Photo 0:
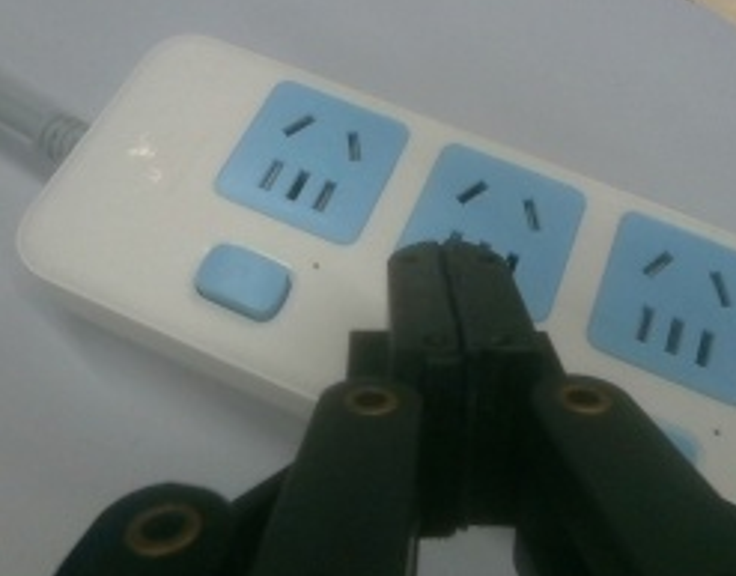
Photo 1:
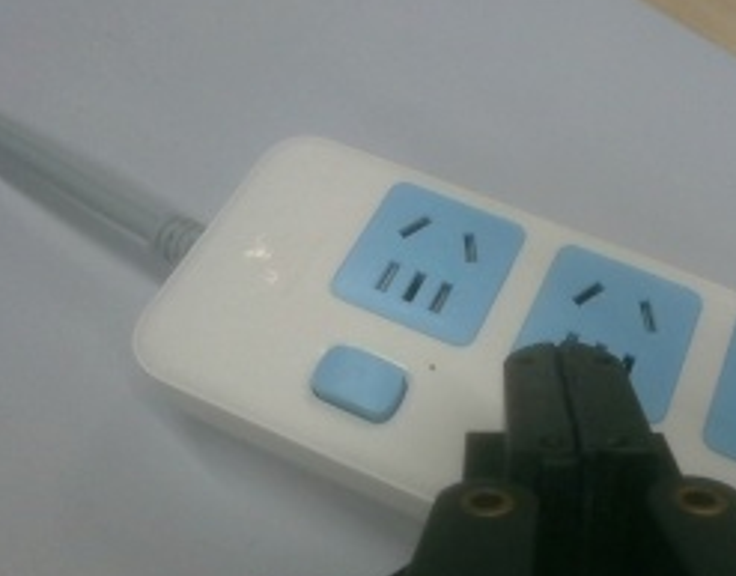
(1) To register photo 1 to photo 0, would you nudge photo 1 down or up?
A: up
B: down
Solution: A
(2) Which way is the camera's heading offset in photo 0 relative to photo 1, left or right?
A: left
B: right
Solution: B
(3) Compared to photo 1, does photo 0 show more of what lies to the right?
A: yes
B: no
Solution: A
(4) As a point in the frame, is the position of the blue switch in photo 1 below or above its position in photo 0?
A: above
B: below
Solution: B
